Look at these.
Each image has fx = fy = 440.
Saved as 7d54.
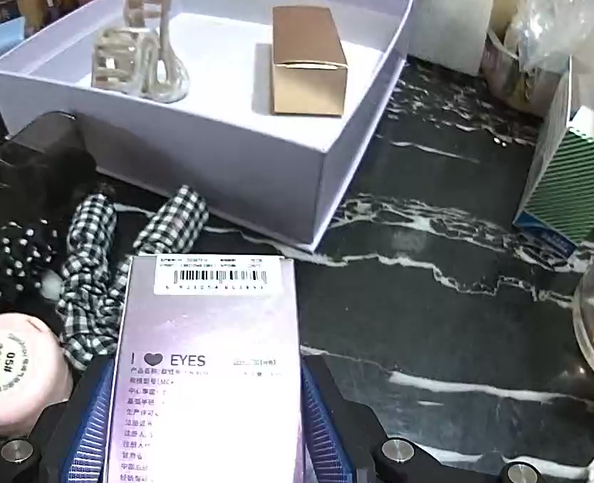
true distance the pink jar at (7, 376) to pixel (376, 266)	16.8 cm.
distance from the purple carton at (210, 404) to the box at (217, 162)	11.7 cm.
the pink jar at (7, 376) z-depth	13.1 cm.
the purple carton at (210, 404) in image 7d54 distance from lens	10.5 cm.
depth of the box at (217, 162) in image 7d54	19.2 cm.
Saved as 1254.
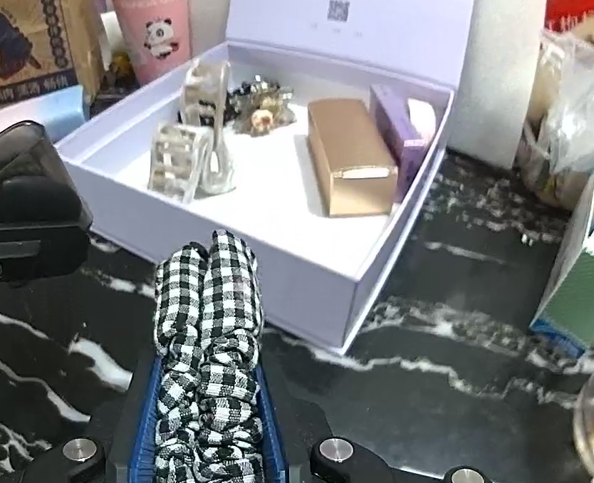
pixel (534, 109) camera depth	31.1 cm.
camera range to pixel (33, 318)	23.2 cm.
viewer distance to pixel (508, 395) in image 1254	21.2 cm.
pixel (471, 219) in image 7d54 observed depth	23.4 cm.
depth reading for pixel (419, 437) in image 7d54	15.7 cm.
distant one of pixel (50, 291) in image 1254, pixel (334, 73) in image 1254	Pixel (334, 73) in image 1254.
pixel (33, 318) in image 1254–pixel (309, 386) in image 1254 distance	17.1 cm.
